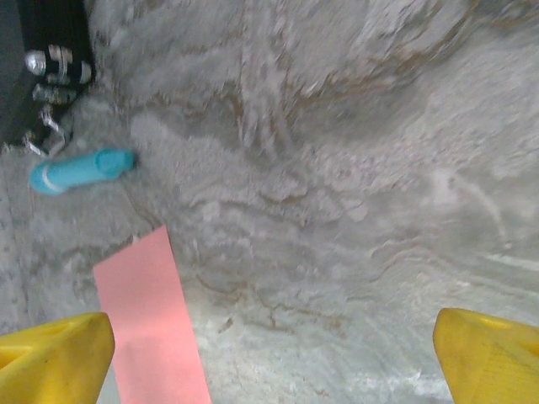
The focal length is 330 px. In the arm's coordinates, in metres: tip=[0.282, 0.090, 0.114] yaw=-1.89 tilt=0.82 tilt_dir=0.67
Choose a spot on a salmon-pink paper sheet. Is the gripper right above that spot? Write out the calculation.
Salmon-pink paper sheet: pixel (156, 361)
Going straight down, the gripper lands at: (403, 265)
Gap right in the picture: about -0.257 m
Gap up in the picture: about -0.136 m
Picture right, in the arm's axes = (cos(yaw), sin(yaw)) = (cos(-1.89), sin(-1.89)) = (-0.314, -0.949)
Picture up, in the arm's axes = (-sin(yaw), cos(yaw)) = (0.949, -0.314)
Move = gap right * picture right + gap up * picture up = -0.257 * (-0.314, -0.949) + (-0.136) * (0.949, -0.314) = (-0.048, 0.287) m
Goal = tip + move = (0.282, 0.090) + (-0.048, 0.287) = (0.234, 0.377) m
Distance to move = sqrt((-0.048)^2 + 0.287^2) = 0.291 m
Lined up (within 0.02 m)? 0.291 >= 0.02, so no
